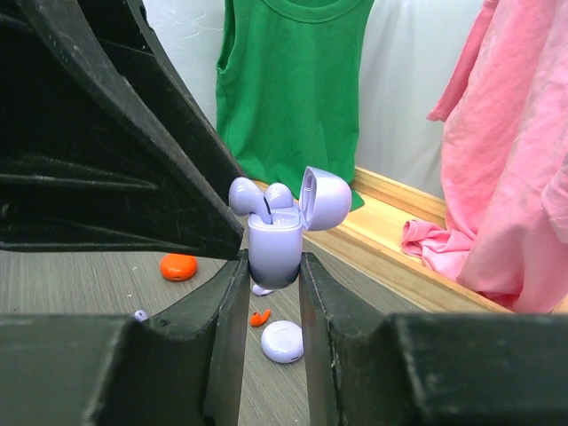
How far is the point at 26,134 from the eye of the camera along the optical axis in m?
0.095

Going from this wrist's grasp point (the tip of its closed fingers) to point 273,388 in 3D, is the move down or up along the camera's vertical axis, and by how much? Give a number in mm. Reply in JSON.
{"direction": "down", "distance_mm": 150}

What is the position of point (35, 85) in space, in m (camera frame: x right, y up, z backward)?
(-0.062, 0.034, -0.088)

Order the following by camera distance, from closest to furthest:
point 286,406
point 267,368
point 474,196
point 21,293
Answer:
point 286,406, point 267,368, point 21,293, point 474,196

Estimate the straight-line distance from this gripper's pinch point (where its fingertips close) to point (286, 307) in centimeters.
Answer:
30.4

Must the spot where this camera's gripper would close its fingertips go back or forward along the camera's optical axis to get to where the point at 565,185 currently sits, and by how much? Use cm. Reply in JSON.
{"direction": "forward", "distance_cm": 12.5}

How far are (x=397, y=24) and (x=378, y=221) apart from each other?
39.6cm

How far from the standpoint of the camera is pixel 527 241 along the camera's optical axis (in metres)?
0.341

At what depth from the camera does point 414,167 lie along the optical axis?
72.3 centimetres

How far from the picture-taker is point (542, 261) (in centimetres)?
34.3

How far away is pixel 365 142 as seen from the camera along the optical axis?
0.820 meters

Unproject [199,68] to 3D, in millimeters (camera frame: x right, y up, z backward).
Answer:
(-155, 287, -672)

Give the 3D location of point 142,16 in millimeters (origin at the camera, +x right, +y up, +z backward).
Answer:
(-50, 73, -126)

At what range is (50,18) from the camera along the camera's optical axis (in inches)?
2.90

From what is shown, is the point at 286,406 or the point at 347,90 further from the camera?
the point at 347,90

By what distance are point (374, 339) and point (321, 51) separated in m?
0.655

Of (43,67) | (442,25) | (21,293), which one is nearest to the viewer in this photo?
(43,67)

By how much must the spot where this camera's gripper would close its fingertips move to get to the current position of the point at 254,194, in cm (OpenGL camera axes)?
(-0.7, 2.6, 1.8)

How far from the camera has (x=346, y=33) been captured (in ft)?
2.042

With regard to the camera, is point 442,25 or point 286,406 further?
point 442,25

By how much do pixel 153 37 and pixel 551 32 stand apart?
0.416 metres

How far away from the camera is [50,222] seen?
0.361ft

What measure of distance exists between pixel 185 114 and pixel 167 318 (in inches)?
3.26

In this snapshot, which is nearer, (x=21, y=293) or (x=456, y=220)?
(x=21, y=293)

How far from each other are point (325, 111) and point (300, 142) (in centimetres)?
7.9

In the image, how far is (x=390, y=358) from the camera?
0.036m

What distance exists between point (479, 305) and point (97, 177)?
0.418 meters
